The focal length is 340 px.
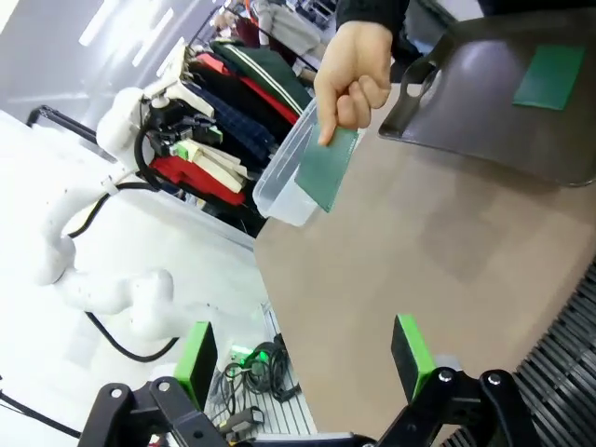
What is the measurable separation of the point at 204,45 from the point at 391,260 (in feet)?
5.852

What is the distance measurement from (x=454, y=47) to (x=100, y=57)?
12.696ft

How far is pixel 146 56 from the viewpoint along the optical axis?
4.450 meters

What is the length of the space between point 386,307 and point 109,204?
1758 millimetres

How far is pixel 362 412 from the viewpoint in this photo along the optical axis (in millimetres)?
406

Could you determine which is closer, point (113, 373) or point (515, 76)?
point (515, 76)

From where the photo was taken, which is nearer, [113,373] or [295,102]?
[295,102]

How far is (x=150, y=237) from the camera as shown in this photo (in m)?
1.852

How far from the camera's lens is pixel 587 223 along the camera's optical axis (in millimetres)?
261

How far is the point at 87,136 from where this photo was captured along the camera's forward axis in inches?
67.96

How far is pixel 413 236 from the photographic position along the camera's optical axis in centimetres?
48.9

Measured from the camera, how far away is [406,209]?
1.748 feet

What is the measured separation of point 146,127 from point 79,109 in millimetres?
3670

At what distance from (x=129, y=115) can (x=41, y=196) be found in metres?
1.419

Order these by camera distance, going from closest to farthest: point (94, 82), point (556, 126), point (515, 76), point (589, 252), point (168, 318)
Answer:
point (589, 252), point (556, 126), point (515, 76), point (168, 318), point (94, 82)

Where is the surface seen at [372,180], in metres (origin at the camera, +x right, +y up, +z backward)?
(0.145, 0.102, -0.659)

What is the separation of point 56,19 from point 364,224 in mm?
2750

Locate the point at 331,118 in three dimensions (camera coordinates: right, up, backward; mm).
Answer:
(35, 123, -354)

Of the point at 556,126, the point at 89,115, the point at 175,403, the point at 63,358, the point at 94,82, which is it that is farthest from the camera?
the point at 89,115

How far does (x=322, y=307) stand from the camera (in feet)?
1.967

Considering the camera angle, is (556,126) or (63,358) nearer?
(556,126)

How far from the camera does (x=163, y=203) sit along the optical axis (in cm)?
207.4

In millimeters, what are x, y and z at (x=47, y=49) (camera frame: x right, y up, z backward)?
(-2003, 1440, -1835)
